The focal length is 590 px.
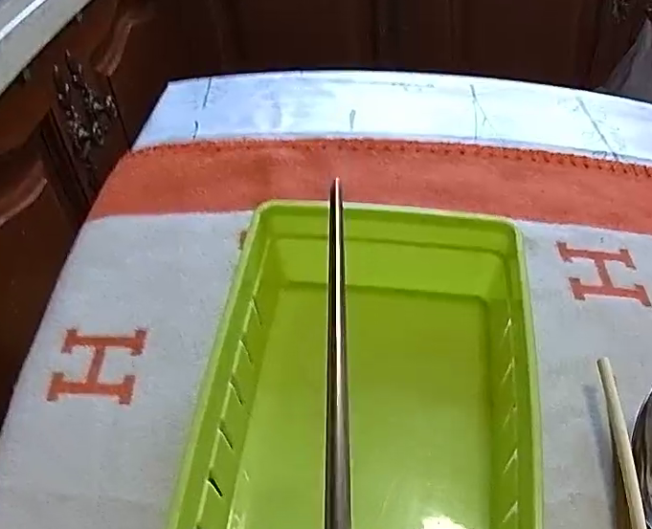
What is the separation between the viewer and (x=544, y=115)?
1.397 feet

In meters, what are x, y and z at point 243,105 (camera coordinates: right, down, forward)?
(-0.062, -0.125, 0.442)

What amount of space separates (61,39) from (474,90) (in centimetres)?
37.6

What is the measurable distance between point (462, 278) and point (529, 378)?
0.283 ft

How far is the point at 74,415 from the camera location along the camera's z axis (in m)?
0.249

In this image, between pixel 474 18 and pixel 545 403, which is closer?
pixel 545 403

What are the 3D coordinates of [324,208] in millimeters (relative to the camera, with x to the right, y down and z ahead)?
(-1, -26, 268)

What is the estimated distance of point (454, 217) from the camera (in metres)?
0.260

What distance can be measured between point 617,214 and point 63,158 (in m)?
0.471

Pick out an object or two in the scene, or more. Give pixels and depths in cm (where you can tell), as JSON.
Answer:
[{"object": "metal chopstick", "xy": [336, 384]}, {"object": "green tray", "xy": [526, 384], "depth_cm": 19.9}]

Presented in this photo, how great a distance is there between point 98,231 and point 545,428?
0.885 feet

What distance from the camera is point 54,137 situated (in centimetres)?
50.5

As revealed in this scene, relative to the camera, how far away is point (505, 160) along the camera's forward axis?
0.370m

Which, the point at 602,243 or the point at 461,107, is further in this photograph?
the point at 461,107

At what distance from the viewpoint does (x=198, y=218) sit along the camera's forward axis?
0.339m

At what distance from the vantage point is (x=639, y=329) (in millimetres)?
270

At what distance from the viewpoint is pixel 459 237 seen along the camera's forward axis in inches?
10.41

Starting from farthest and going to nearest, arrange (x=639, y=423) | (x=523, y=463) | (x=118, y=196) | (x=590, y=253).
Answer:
(x=118, y=196) → (x=590, y=253) → (x=639, y=423) → (x=523, y=463)
